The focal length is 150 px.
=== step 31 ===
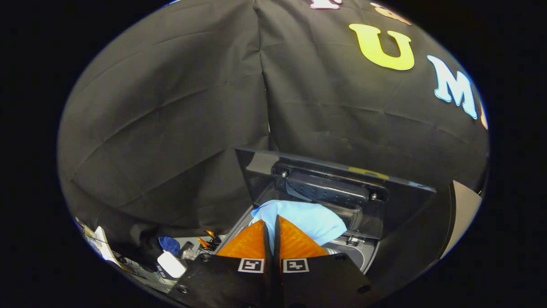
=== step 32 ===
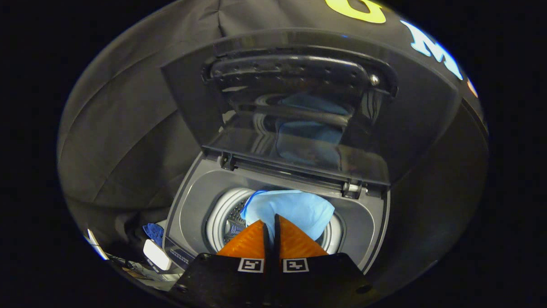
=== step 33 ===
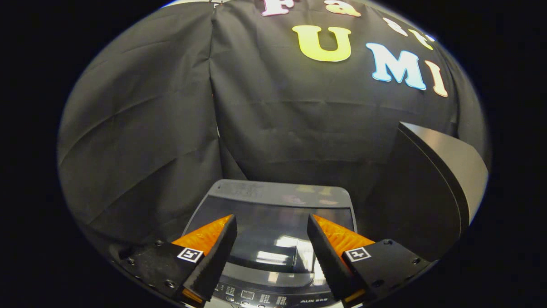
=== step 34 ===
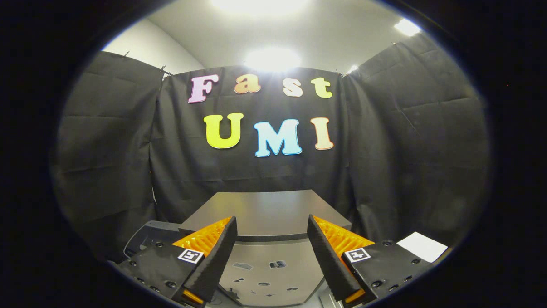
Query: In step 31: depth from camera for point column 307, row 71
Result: around 57.7 cm
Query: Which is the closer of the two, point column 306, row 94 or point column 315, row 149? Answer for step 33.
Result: point column 306, row 94
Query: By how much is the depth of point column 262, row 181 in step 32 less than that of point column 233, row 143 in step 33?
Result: 41.7 cm
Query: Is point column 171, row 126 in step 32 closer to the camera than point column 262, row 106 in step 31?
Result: yes
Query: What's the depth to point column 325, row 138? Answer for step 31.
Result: around 71.0 cm
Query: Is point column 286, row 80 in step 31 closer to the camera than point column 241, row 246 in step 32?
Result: no
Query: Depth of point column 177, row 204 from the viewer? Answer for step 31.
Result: around 63.1 cm
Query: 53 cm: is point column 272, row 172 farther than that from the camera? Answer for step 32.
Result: no
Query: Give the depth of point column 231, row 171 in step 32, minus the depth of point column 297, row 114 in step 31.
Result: -47.6 cm
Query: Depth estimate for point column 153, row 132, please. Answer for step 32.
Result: around 46.1 cm
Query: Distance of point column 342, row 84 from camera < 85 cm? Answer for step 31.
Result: yes
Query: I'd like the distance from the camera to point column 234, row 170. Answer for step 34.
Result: around 106.4 cm
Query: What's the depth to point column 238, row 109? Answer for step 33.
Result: around 57.4 cm
